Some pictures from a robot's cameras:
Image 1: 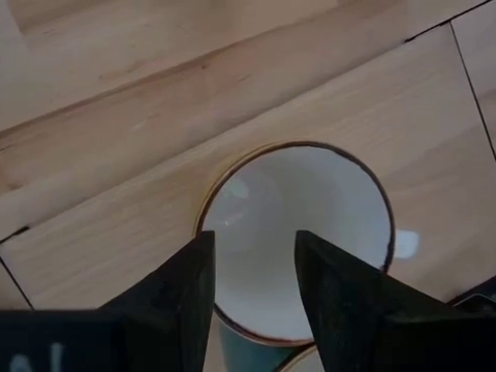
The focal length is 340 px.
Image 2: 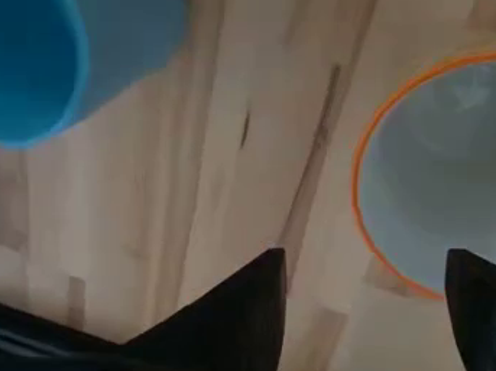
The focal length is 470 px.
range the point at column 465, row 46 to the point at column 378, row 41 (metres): 0.041
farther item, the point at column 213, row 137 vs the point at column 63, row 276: point at column 63, row 276
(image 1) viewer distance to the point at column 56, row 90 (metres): 0.263
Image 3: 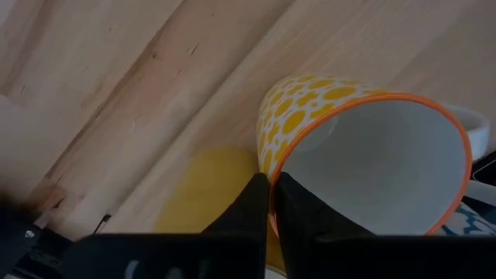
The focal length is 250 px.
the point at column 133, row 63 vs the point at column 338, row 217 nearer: point at column 338, row 217
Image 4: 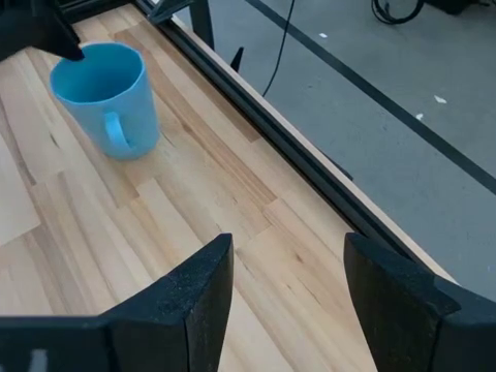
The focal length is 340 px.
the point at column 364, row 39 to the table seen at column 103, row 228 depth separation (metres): 1.565
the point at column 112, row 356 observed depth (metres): 0.036
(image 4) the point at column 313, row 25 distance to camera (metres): 1.990
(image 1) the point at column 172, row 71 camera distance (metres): 0.286
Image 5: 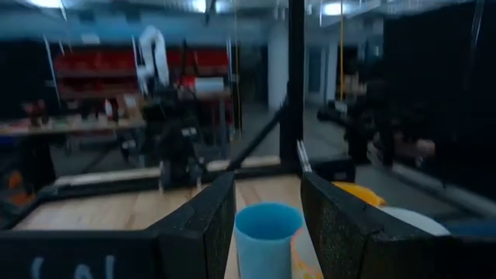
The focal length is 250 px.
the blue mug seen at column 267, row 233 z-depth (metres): 0.339
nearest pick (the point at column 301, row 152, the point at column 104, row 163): point at column 301, row 152
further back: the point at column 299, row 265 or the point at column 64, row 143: point at column 64, row 143
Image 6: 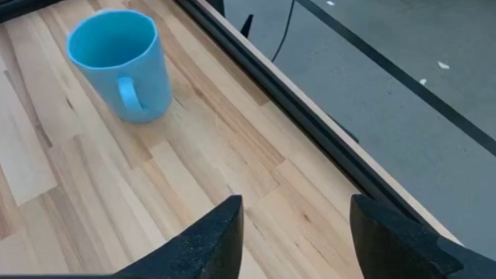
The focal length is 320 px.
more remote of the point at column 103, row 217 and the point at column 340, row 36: point at column 340, row 36
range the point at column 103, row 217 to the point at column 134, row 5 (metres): 0.347
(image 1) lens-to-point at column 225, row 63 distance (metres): 0.297
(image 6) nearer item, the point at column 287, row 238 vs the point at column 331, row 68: point at column 287, row 238
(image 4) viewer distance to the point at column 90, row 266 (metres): 0.328
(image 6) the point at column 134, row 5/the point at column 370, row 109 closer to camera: point at column 134, row 5
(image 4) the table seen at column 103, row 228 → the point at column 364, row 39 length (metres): 1.983
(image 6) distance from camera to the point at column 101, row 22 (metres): 0.361
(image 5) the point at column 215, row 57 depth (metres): 4.164
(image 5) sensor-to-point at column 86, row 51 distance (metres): 3.599
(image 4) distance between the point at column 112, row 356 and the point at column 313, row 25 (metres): 2.224
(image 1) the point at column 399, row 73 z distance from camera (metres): 0.292
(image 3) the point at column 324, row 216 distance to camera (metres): 0.067
